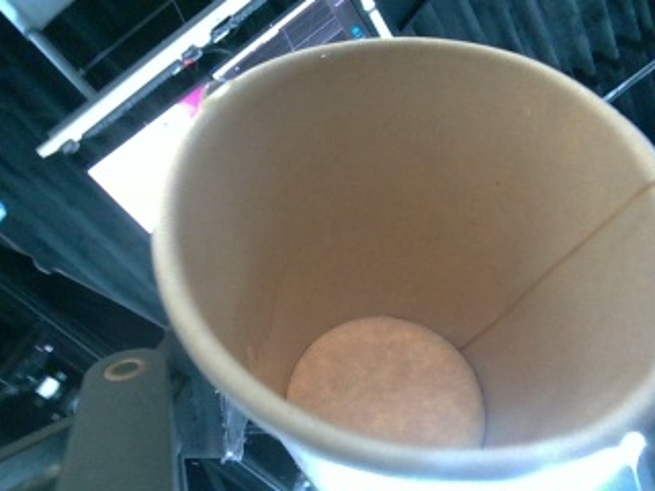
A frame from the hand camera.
Input: please estimate depth for the point at (89, 123)
Give it in metres. Just the number.
Output: 1.51
Input: how far is the point at (56, 316) from the point at (33, 115) in real life
Give it in metres. Just the number.
Output: 1.09
Input: From the camera's point of view, which is nearer: the point at (76, 350) or the point at (62, 125)?
Output: point at (76, 350)
Input: distance from camera to the point at (166, 66)? Give it in metres. Just the number.
Output: 1.54
Input: How far from the point at (76, 350) is the point at (89, 123)? Give it in metres. Just the number.
Output: 0.76
Input: In three-dimensional space, how far apart are the point at (62, 125) and the point at (74, 322)? Give it in metres. Just the number.
Output: 0.63
Input: Range to the point at (33, 115)? Give it in metres. Just the number.
Output: 1.87
